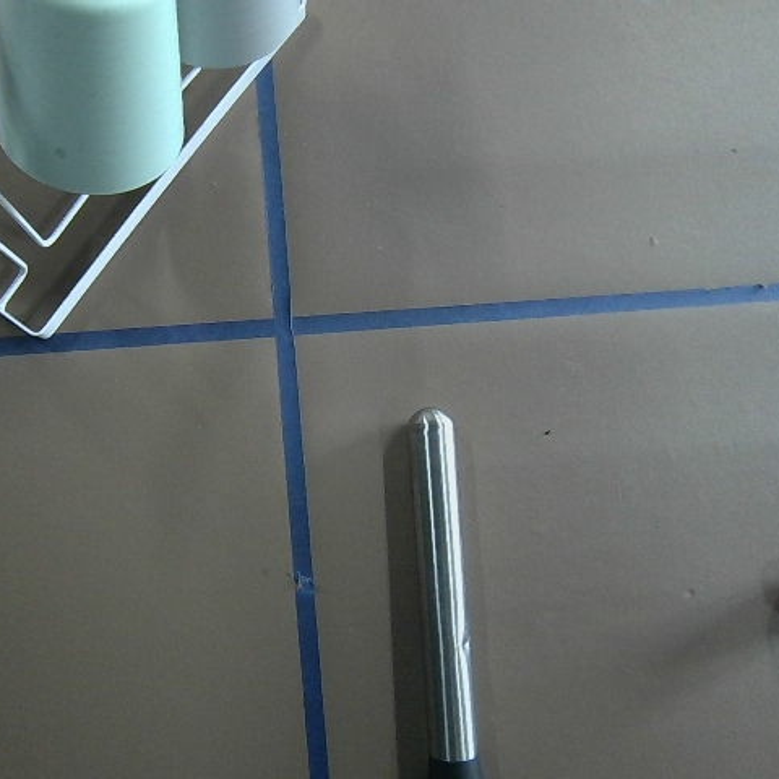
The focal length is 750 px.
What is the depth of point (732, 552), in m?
0.404
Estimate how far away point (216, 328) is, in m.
0.393
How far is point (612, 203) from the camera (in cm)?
41.2
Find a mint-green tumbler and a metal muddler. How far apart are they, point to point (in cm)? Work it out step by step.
Mint-green tumbler: pixel (86, 68), depth ~ 25.9 cm
Metal muddler: pixel (432, 447), depth ~ 38.1 cm
Difference across the image ~ 19.4 cm
Depth difference = 38.1 - 25.9 = 12.2 cm
Total distance = sqrt(difference across the image**2 + depth difference**2) = sqrt(19.4**2 + 12.2**2) = 22.9 cm
